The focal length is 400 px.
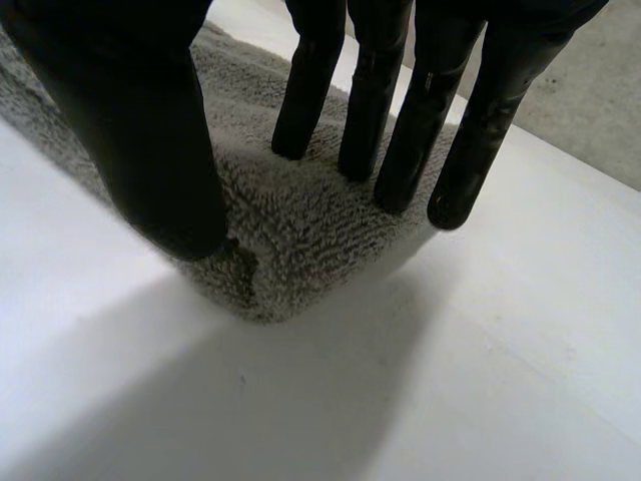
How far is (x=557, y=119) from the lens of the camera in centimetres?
59.1

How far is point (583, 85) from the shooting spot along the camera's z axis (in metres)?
0.559

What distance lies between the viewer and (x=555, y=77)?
575 millimetres

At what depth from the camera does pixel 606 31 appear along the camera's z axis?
0.527 metres

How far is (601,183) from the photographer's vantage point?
21.41 inches

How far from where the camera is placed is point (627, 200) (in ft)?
1.710

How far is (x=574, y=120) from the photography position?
579 mm

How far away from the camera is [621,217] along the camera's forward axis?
0.471 m

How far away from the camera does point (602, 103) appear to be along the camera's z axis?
1.816 feet
